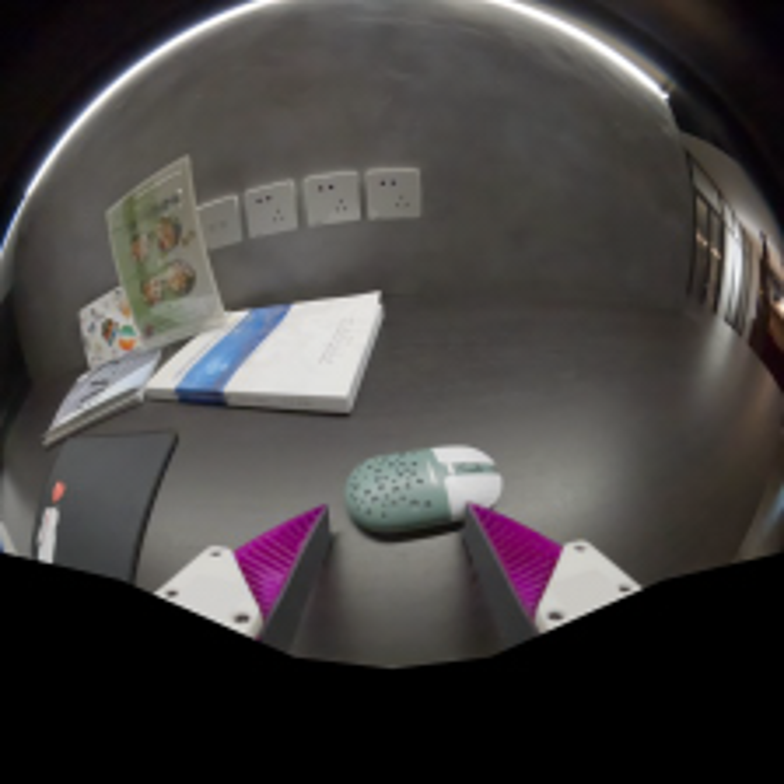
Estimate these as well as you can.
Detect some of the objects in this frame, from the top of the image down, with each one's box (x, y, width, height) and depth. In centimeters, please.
- white wall socket: [364, 168, 60, 52]; 42.6 cm
- white wall socket: [304, 172, 56, 56]; 41.9 cm
- white wall socket: [245, 182, 53, 56]; 41.1 cm
- white wall socket: [200, 196, 42, 52]; 40.9 cm
- white book: [147, 290, 235, 123]; 33.8 cm
- green and white computer mouse: [346, 444, 158, 92]; 18.3 cm

